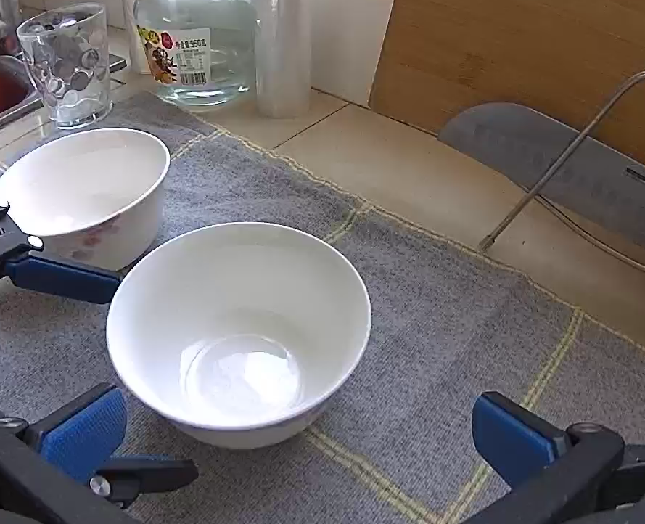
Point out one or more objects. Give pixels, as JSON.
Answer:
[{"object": "drinking glass", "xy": [65, 67]}]

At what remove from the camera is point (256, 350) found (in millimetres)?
264

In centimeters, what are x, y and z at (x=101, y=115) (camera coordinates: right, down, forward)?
(-19.8, -13.3, 44.7)

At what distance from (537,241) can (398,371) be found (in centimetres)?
15.1

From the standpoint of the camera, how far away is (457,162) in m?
0.414

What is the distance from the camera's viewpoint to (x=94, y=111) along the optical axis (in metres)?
0.438

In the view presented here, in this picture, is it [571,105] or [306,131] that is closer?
[571,105]

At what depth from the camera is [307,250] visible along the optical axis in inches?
10.07

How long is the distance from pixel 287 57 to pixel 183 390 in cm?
29.2

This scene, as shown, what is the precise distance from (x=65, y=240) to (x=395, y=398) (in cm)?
18.3

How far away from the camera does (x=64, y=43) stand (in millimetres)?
380

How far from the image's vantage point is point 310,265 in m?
0.256

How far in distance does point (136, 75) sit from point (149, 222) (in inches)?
11.85

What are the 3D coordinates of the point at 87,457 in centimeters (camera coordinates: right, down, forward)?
(-5.1, 4.2, 10.4)

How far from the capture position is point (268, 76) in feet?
1.424

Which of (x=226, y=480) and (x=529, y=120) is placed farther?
(x=529, y=120)

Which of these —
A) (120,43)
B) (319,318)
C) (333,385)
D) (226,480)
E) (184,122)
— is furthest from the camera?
(120,43)

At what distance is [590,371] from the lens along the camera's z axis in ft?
0.880
